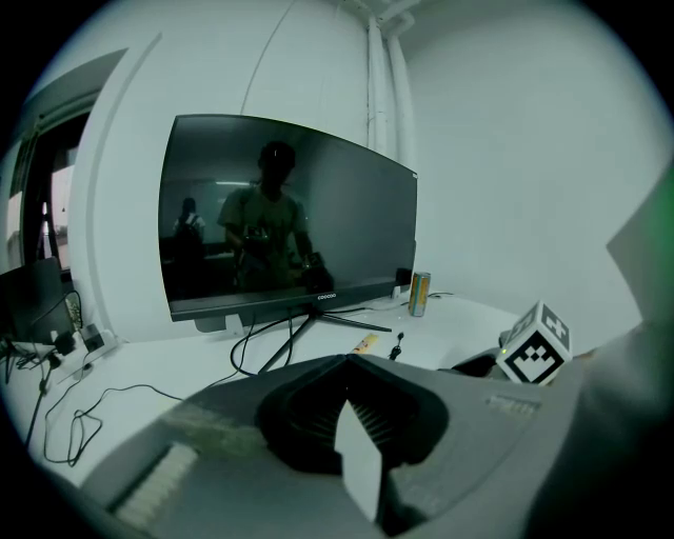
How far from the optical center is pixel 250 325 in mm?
363

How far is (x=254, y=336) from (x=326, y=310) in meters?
0.221

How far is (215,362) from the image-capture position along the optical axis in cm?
24.3

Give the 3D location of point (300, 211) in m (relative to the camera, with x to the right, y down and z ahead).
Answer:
(-0.075, -0.114, 0.281)

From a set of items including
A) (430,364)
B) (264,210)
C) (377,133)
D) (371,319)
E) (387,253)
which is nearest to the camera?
(264,210)

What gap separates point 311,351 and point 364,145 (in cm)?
77.8

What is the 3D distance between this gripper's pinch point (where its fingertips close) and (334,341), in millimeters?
270

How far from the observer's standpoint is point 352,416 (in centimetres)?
18.0

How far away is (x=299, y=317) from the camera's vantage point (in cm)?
41.7

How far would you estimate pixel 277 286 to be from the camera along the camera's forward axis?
0.288 metres

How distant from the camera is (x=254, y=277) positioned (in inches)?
10.31

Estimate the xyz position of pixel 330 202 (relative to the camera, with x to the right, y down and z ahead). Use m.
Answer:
(-0.022, -0.142, 0.306)

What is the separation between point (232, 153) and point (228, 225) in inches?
4.91

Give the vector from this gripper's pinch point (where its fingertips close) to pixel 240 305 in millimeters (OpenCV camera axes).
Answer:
(-190, 8, 147)

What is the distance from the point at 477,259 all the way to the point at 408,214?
0.473 m

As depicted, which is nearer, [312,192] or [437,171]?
[312,192]

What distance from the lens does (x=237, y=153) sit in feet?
0.655

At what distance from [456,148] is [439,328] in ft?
2.773

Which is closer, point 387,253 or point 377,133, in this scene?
point 387,253

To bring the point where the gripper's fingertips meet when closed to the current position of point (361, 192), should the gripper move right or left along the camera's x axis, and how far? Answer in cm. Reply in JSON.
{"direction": "right", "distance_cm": 4.0}

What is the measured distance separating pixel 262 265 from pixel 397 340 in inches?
13.64

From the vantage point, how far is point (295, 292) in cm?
30.8

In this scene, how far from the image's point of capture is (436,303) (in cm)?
58.7

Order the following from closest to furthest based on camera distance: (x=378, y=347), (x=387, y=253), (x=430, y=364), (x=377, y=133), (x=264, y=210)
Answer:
(x=264, y=210)
(x=430, y=364)
(x=378, y=347)
(x=387, y=253)
(x=377, y=133)

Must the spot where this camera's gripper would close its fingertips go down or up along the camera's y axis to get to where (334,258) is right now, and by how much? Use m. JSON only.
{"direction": "up", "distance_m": 0.083}

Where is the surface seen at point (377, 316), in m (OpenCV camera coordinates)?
(0.114, 0.138, 0.476)

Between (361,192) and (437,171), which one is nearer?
(361,192)
